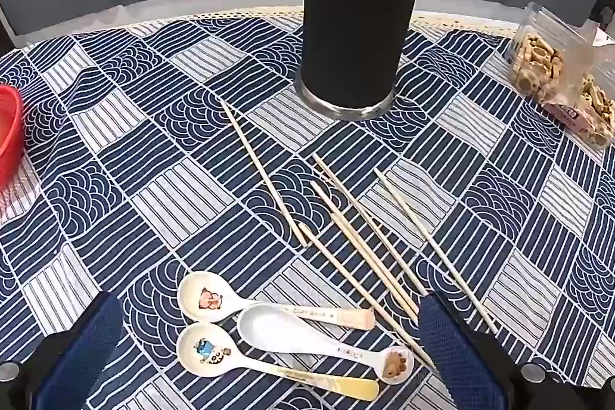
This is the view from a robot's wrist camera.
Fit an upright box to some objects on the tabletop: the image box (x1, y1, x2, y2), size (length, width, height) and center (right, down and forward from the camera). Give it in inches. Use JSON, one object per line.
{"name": "white plastic spoon", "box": [237, 303, 414, 385], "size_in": [5.5, 1.3, 0.6], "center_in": [0.7, 4.2, 10.4]}

